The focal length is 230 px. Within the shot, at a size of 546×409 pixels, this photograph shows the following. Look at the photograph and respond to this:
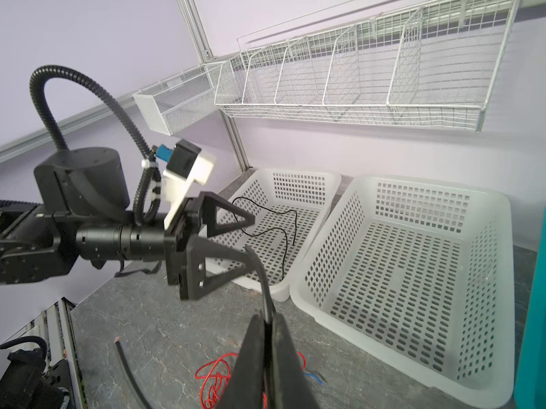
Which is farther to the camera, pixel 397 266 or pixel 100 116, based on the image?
pixel 100 116

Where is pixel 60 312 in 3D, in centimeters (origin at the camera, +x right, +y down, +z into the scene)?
(-58.2, 27.5, 61.8)

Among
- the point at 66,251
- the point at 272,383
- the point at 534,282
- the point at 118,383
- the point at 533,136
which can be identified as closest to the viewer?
the point at 272,383

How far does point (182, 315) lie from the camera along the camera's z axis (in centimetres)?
52.1

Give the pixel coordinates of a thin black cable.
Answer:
[295, 229]

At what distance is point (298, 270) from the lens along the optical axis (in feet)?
1.323

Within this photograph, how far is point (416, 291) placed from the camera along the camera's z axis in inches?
16.95

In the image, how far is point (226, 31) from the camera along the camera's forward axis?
0.652 m

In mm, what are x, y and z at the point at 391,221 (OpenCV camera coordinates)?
(277, 36, 551)

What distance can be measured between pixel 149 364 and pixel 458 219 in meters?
0.669

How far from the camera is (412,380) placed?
1.136 feet

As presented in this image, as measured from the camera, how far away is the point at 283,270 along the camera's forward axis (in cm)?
53.3

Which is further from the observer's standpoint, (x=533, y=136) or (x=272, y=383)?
(x=533, y=136)

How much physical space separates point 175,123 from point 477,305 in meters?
0.701

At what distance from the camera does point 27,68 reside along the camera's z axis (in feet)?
1.611

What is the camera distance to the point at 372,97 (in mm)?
503

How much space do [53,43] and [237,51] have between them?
1.457ft

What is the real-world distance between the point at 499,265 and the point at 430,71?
317mm
